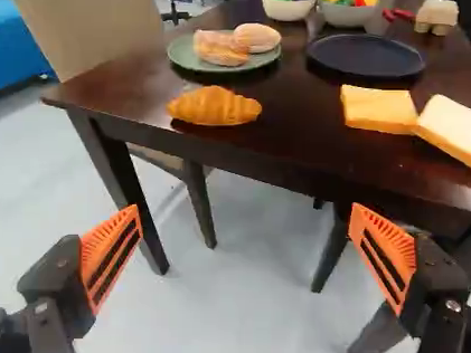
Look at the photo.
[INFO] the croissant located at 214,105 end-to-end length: 14.1 cm
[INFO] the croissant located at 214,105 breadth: 6.1 cm
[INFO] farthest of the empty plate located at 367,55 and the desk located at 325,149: The empty plate
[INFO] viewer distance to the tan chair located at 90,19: 81.5 cm
